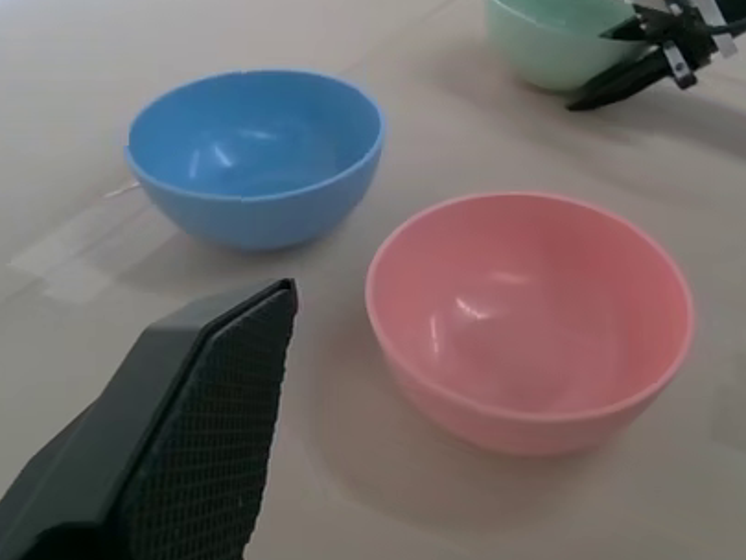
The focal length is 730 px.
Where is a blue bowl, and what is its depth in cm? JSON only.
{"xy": [253, 159], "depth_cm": 42.1}
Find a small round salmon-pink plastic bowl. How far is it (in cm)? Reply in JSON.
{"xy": [533, 321], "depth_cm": 34.4}
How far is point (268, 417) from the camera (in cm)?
9.0
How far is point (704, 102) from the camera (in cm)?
52.9
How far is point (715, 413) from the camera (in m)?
0.312
